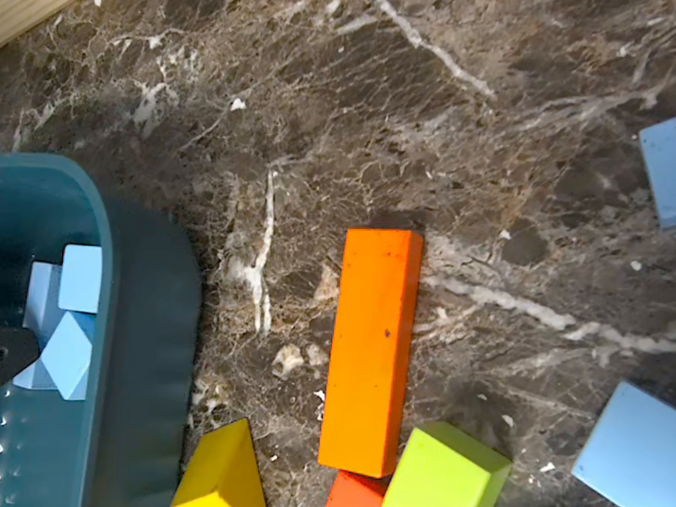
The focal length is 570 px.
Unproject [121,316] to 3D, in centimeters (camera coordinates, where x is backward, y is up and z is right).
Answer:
(-23.0, -2.5, -8.5)

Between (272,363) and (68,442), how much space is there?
140 mm

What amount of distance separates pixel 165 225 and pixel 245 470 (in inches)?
4.33

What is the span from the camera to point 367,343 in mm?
219

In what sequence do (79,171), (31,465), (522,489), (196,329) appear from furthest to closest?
(31,465) → (196,329) → (79,171) → (522,489)

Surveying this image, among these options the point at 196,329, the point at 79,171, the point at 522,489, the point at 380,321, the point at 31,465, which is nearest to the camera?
the point at 522,489

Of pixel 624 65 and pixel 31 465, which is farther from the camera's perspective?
pixel 31 465

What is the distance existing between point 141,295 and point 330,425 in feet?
0.305

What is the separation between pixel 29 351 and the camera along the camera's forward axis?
11.13 inches

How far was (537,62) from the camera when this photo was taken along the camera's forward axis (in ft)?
0.725

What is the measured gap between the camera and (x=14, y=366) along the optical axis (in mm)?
276

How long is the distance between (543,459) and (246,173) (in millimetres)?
180

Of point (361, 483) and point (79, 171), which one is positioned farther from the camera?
point (79, 171)

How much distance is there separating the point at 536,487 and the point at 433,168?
12.1 cm

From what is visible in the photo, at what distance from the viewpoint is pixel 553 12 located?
222 mm

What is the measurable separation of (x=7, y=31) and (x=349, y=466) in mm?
351

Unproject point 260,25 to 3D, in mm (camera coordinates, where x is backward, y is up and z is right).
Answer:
(-296, 102, -37)

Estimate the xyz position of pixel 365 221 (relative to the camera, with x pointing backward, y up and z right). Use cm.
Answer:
(-24.6, 1.1, 1.2)

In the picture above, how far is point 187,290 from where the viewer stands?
0.266 metres

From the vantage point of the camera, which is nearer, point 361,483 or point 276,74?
point 361,483

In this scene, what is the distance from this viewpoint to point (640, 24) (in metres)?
0.205

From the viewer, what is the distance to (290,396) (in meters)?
0.250

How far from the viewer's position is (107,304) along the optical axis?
0.720ft
